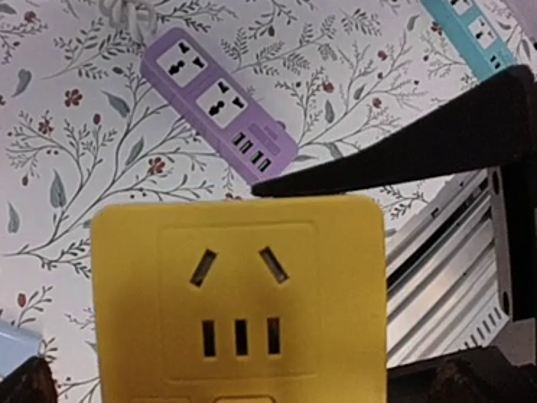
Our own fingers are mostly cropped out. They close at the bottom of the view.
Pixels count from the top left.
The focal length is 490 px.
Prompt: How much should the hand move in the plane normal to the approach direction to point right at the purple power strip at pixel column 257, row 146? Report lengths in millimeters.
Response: Right 11 millimeters, down 96 millimeters.

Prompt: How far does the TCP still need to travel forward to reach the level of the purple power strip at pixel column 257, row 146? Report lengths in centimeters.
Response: 31.7 centimeters.

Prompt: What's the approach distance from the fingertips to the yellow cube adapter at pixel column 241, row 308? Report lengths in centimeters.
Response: 0.8 centimeters.

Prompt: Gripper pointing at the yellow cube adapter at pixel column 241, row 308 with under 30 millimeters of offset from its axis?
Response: Yes.

